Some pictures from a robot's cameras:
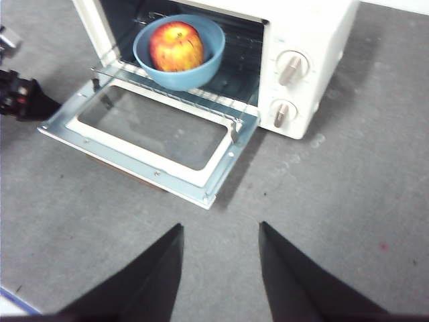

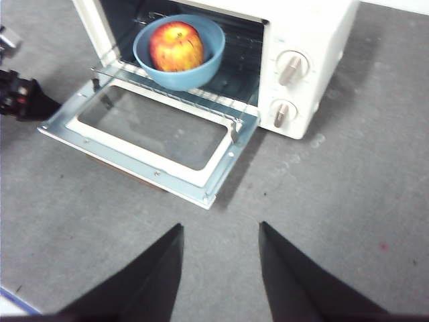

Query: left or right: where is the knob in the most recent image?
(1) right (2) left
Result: (1) right
